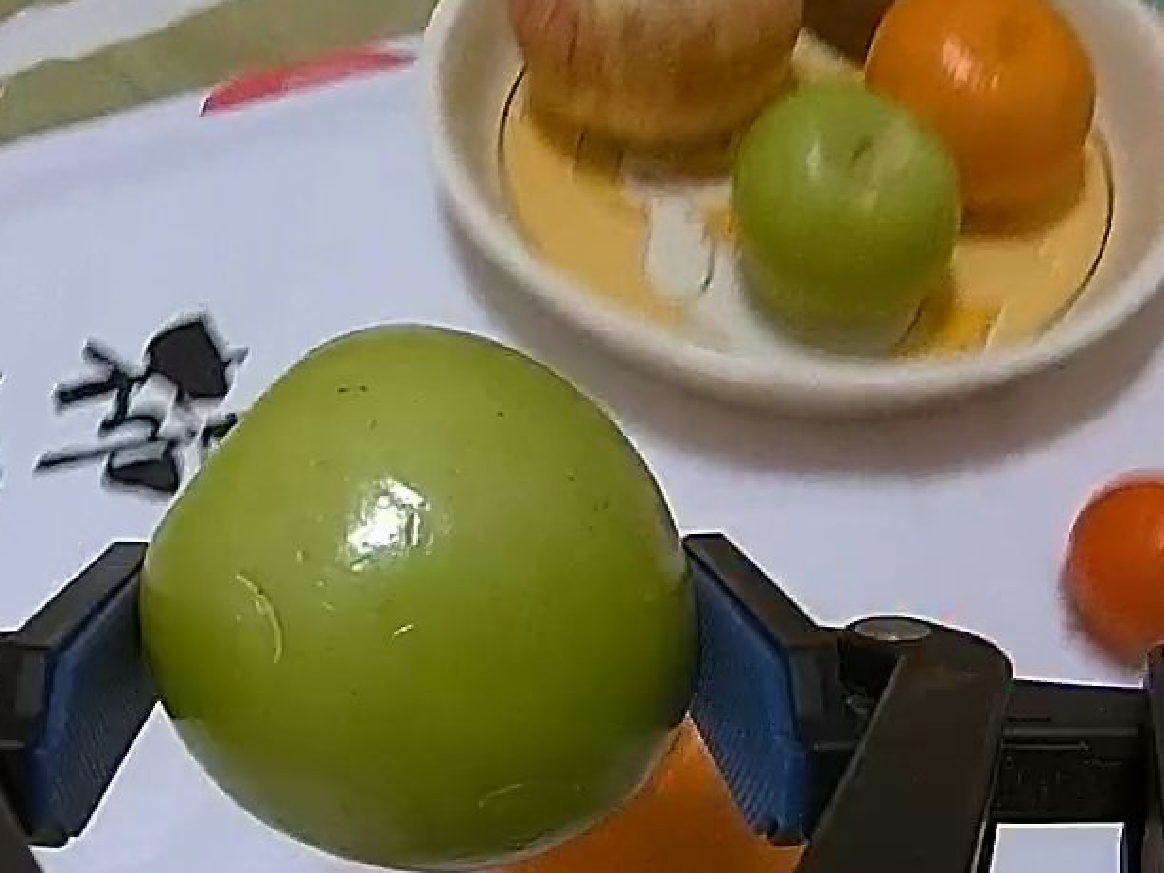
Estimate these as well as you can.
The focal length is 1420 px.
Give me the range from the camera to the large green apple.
0.115 m

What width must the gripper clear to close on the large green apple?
0.049 m

